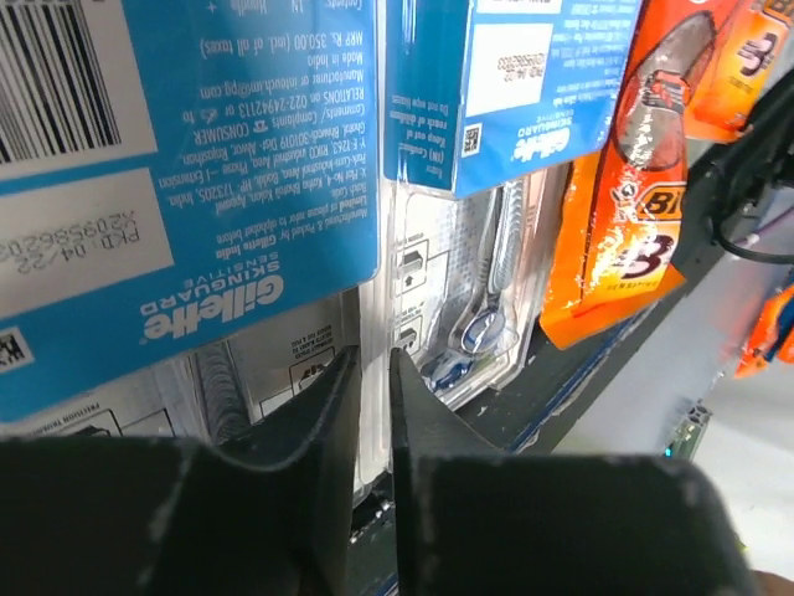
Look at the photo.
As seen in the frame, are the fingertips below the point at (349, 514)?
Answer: No.
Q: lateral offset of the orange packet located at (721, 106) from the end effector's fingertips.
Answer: Close to 6.5 inches right.
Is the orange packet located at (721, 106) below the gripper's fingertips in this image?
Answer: No.
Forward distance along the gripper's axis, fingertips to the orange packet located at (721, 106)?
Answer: 5.8 inches in the pointing direction.
